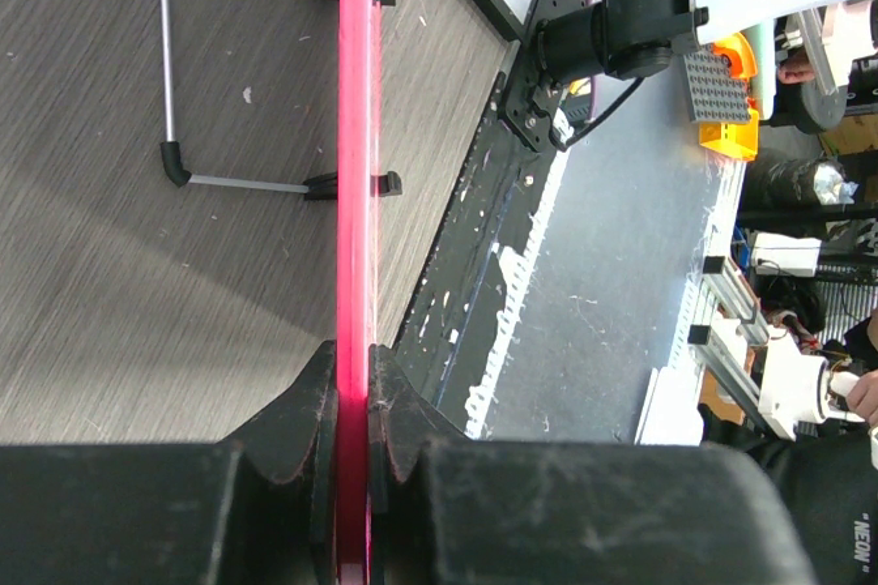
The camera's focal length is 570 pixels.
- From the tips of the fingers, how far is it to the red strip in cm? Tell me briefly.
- From the end effector fingertips to the red strip it is 8.1 centimeters.
